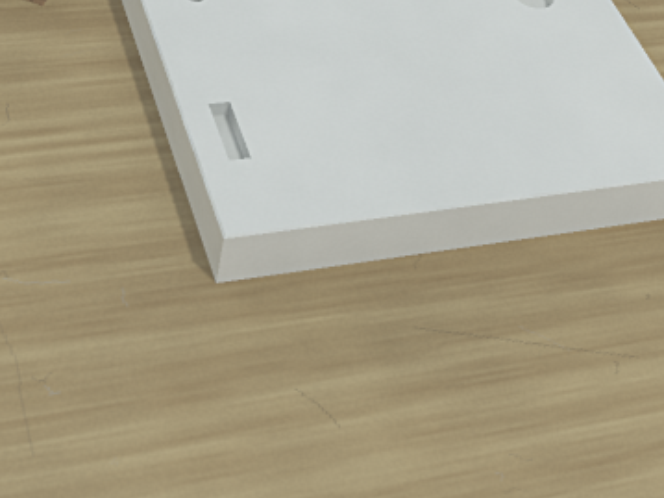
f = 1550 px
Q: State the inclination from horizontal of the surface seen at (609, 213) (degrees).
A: Around 90°
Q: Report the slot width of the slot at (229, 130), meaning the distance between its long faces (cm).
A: Around 0.5 cm
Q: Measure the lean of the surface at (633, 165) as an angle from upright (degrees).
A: Around 90°
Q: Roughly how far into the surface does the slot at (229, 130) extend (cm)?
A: Around 0.4 cm
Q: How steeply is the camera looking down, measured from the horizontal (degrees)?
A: Around 48°
